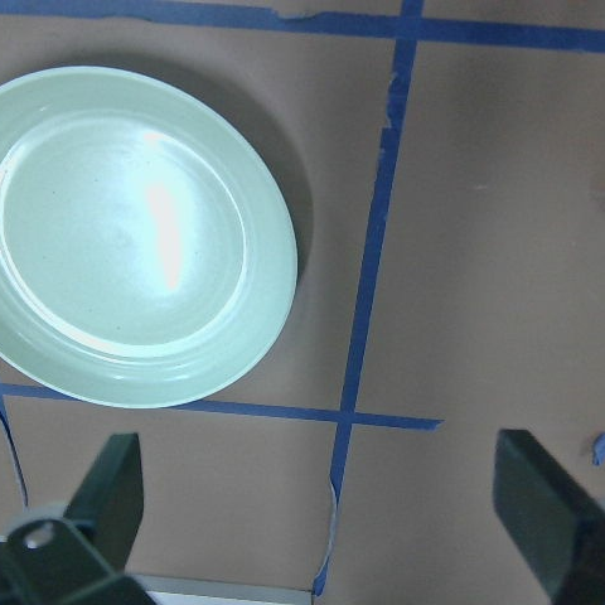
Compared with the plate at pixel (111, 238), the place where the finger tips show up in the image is lower.
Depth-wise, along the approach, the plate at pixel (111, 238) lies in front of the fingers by 17.6 cm.
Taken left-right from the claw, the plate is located 10.6 cm to the left.
